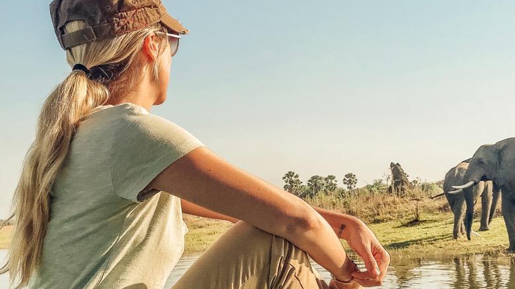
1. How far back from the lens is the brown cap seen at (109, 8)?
about 208.5 cm
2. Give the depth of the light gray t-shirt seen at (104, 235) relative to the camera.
about 199.3 cm
